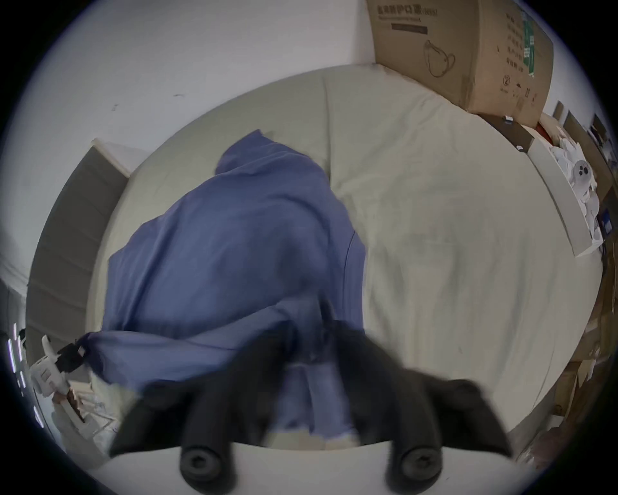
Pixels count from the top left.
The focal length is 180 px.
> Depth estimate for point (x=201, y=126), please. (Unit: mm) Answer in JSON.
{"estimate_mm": 527}
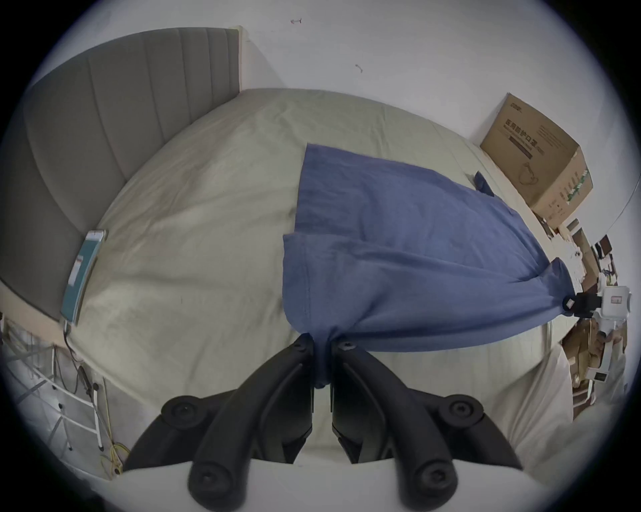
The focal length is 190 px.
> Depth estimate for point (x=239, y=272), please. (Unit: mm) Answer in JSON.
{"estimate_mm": 186}
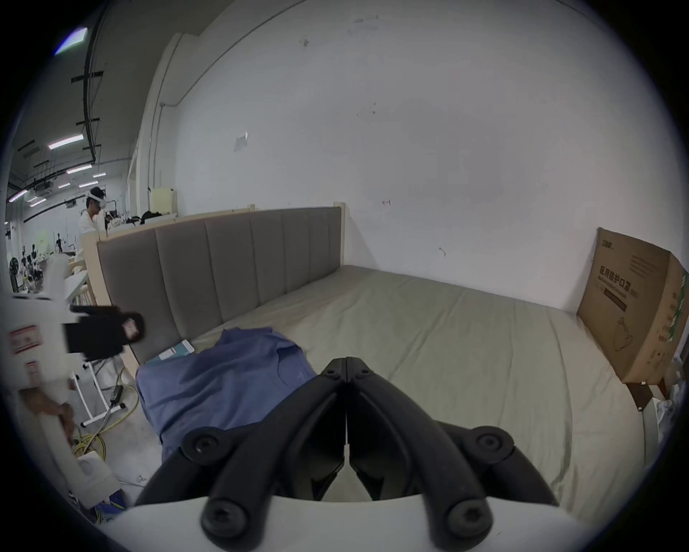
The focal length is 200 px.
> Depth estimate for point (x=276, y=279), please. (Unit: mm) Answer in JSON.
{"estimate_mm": 792}
